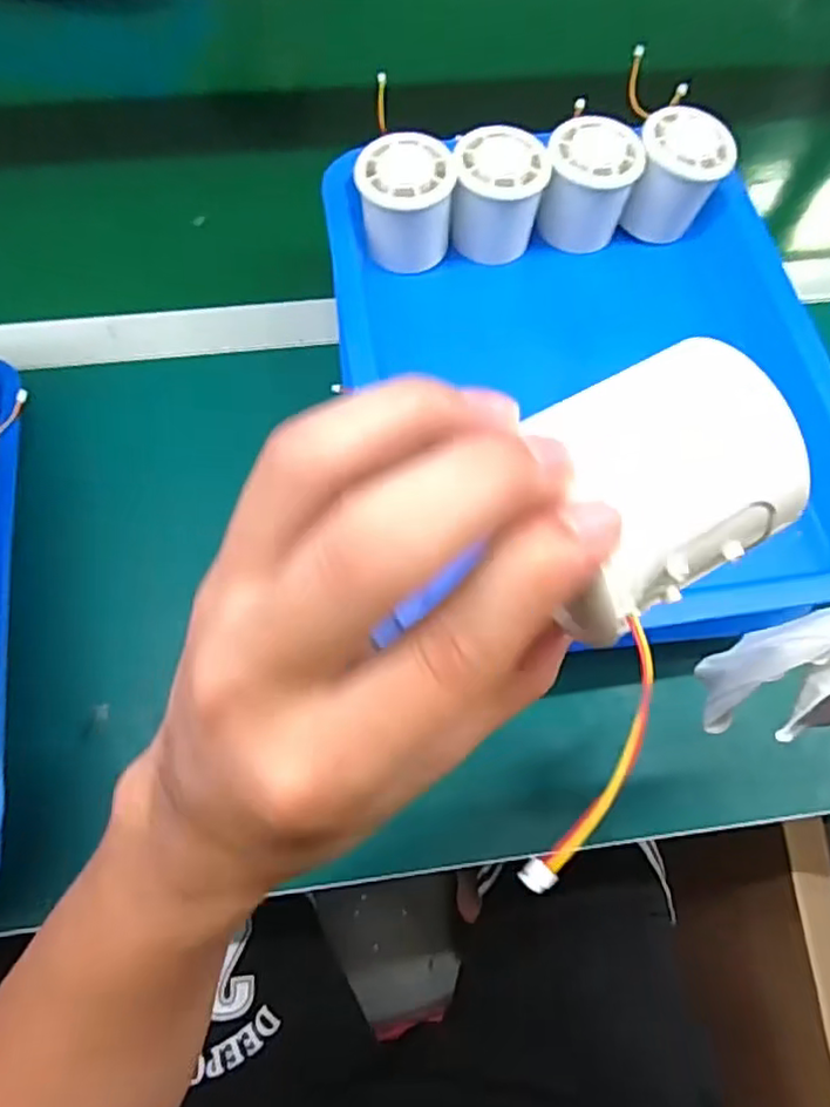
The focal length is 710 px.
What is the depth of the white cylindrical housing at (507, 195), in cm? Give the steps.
Opposite edges: (501, 125), (501, 265)
Real size ≈ 8.6 cm
Apparent size = 265 - 125 = 140 px
Distance from the camera = focal length * real size / apparent size = 710 * 8.6 / 140 = 43.6 cm
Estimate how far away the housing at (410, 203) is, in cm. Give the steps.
Opposite edges: (404, 132), (404, 275)
Real size ≈ 8.5 cm
Apparent size = 275 - 132 = 143 px
Distance from the camera = focal length * real size / apparent size = 710 * 8.5 / 143 = 42.2 cm
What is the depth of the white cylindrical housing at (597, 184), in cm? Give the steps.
Opposite edges: (588, 115), (588, 254)
Real size ≈ 8.7 cm
Apparent size = 254 - 115 = 139 px
Distance from the camera = focal length * real size / apparent size = 710 * 8.7 / 139 = 44.4 cm
